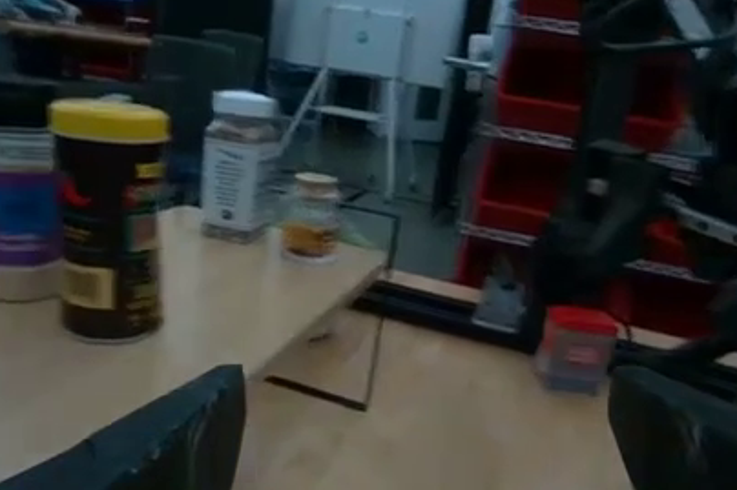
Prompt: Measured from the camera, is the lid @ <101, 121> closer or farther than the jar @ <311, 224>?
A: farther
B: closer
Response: B

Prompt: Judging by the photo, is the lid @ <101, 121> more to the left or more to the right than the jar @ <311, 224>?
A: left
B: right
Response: A

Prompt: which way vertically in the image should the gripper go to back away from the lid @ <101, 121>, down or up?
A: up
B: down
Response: B

